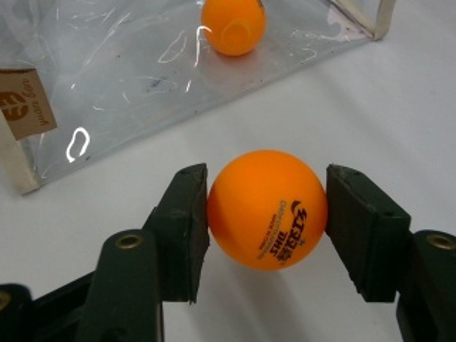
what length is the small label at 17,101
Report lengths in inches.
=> Around 1.2 in.
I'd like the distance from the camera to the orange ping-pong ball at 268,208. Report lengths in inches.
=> Around 2.9 in.
